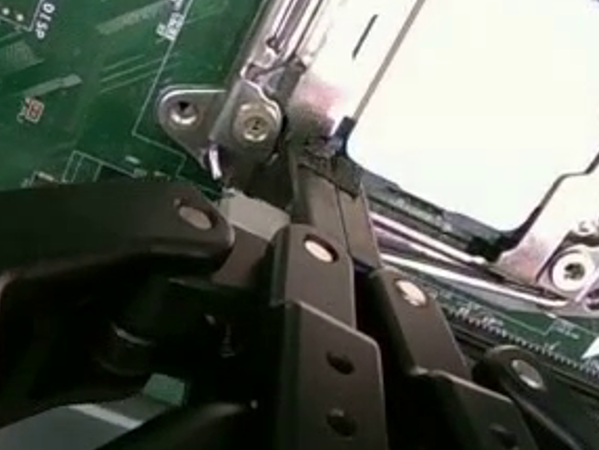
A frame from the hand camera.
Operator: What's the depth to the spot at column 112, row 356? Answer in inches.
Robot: The distance from the camera to the spot at column 112, row 356 is 4.2 inches.
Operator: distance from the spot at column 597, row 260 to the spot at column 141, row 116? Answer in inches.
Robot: The distance of the spot at column 597, row 260 from the spot at column 141, row 116 is about 3.7 inches.
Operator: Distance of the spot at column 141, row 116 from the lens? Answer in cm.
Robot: The range from the camera to the spot at column 141, row 116 is 15.3 centimeters.
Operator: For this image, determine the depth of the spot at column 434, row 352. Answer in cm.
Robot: The spot at column 434, row 352 sits 11.1 centimeters from the camera.
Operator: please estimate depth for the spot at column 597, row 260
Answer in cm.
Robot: From the lens, the spot at column 597, row 260 is about 16.7 centimeters away.
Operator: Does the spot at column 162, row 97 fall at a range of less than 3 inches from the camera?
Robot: no
